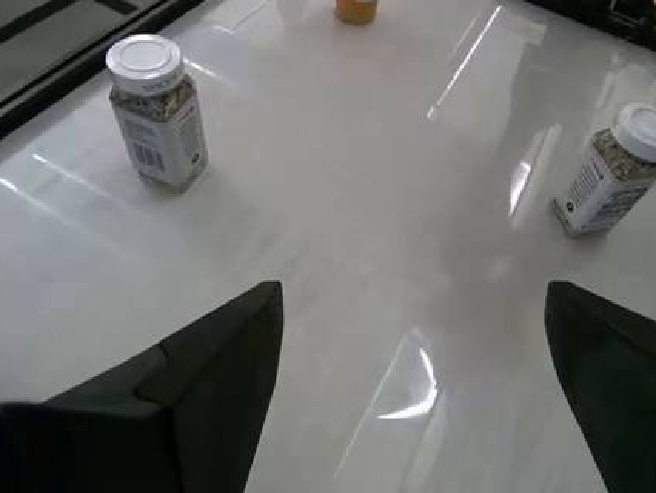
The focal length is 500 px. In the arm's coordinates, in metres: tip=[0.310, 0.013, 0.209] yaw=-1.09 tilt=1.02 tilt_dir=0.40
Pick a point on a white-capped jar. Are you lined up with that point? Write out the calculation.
White-capped jar: pixel (153, 93)
Where the gripper would land if lowered straight down: (344, 491)
Gap right in the picture ≈ -0.133 m
Gap up in the picture ≈ 0.199 m
Picture right, in the arm's axes = (cos(yaw), sin(yaw)) = (cos(-1.09), sin(-1.09)) = (0.462, -0.887)
Picture up, in the arm's axes = (-sin(yaw), cos(yaw)) = (0.887, 0.462)
Move = gap right × picture right + gap up × picture up = -0.133 × (0.462, -0.887) + 0.199 × (0.887, 0.462) = (0.115, 0.210) m
Target = tip + move = (0.310, 0.013) + (0.115, 0.210) = (0.425, 0.223) m
Length of the move = √(0.115² + 0.210²) = 0.239 m
Lined up (within 0.02 m)? 0.239 ≥ 0.02, so no
